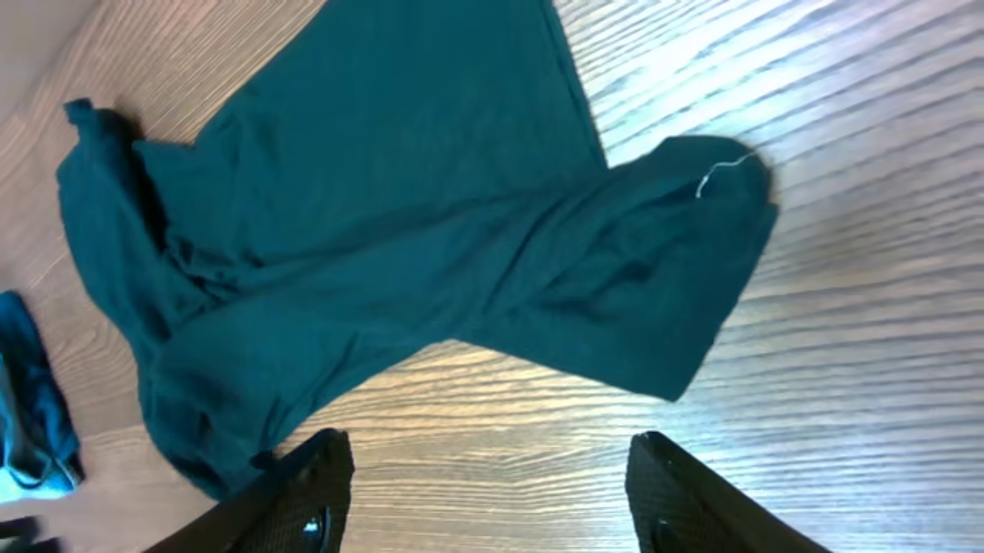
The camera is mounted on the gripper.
[INFO] distance, fingertips to the cloth at (391, 209): 25.4 cm
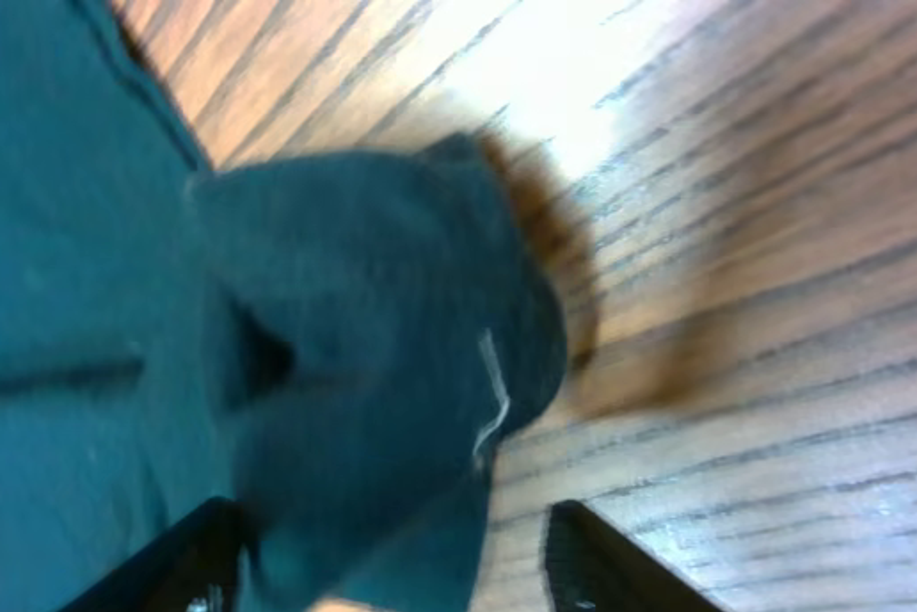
[INFO] distance, fingertips to the navy cloth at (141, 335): 8.8 cm
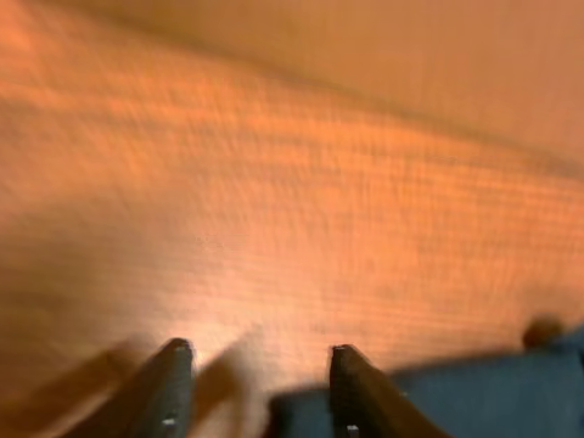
[INFO] distance, fingertips to the navy cloth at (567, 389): 16.3 cm
